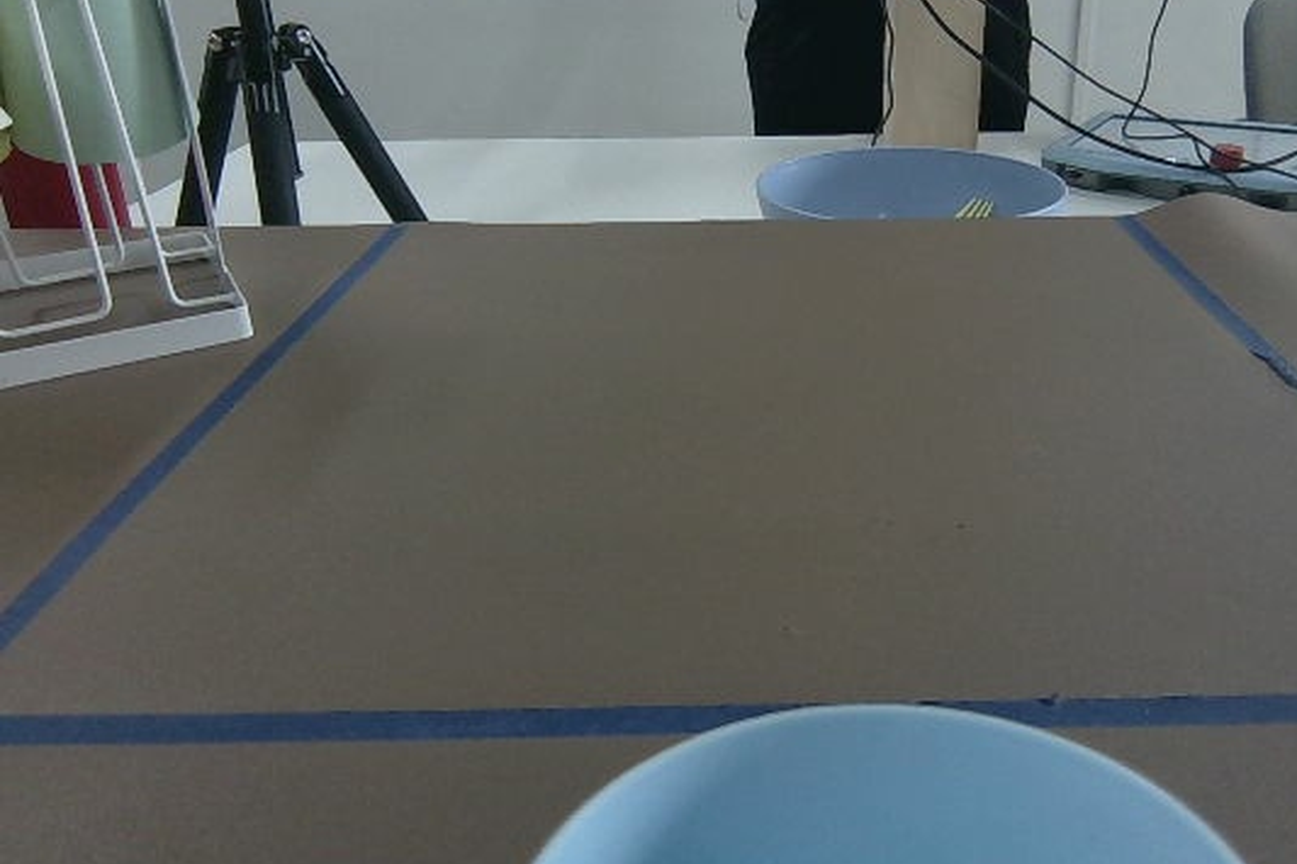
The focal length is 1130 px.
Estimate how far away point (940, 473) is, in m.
0.37
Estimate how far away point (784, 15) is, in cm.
153.2
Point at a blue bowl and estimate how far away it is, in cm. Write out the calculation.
Location: (872, 181)
Endpoints: (758, 182), (1062, 182)
Apparent size = 1062 - 758 = 304 px
Real size ≈ 19.5 cm
Distance = focal length × real size / apparent size = 1130 × 19.5 / 304 = 72.5 cm
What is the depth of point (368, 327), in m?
0.49
